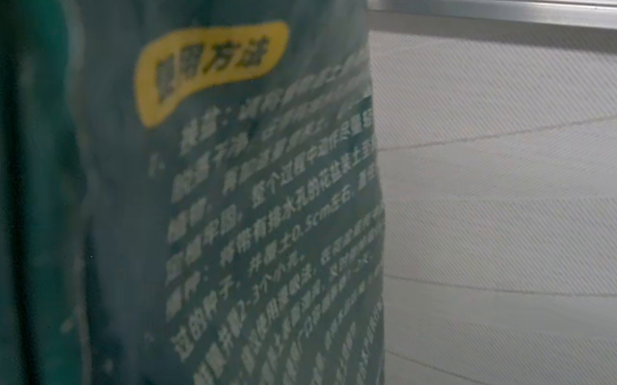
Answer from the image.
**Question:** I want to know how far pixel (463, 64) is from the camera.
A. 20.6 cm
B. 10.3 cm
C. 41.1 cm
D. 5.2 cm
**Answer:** C. 41.1 cm

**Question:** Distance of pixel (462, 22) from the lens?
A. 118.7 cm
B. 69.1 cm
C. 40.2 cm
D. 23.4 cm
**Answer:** C. 40.2 cm

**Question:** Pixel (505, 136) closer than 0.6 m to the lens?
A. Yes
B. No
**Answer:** A. Yes

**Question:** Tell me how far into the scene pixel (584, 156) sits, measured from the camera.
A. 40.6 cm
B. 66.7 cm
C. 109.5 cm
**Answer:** A. 40.6 cm

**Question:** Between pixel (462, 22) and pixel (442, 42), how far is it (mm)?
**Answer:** 17 mm

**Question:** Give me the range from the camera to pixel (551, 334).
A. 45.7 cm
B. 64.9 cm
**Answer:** A. 45.7 cm

